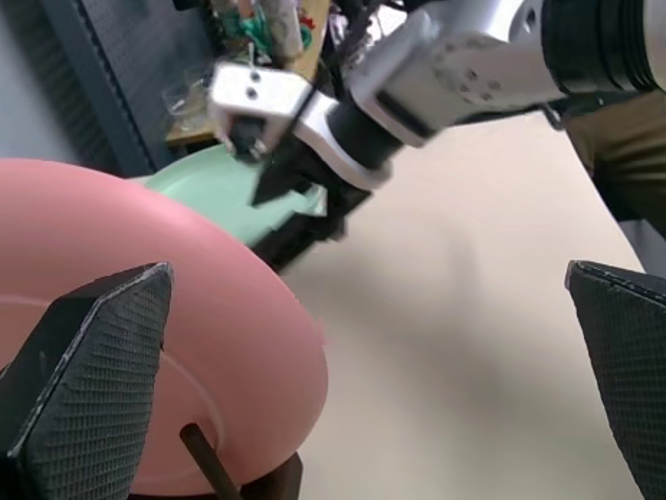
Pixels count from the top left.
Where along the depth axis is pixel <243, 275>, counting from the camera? around 19.4 cm
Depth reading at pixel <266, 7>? around 120.7 cm
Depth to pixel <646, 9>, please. around 22.0 cm
